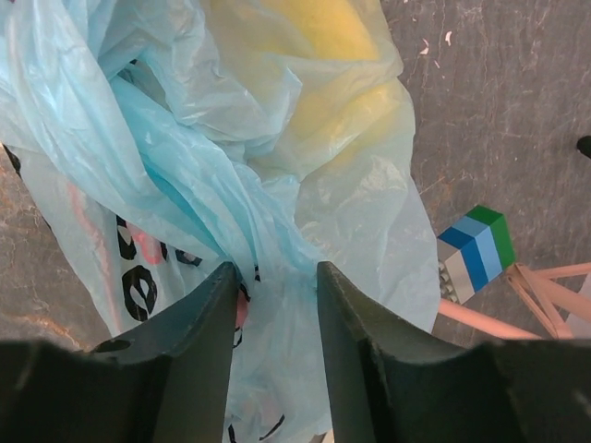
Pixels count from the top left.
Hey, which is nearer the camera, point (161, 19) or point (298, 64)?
point (161, 19)

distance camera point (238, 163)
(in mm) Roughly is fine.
133

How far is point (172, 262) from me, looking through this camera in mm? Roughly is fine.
140

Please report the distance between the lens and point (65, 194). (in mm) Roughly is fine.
133

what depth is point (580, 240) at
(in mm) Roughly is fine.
508

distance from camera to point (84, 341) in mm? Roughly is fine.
293

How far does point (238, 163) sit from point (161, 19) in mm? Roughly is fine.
48

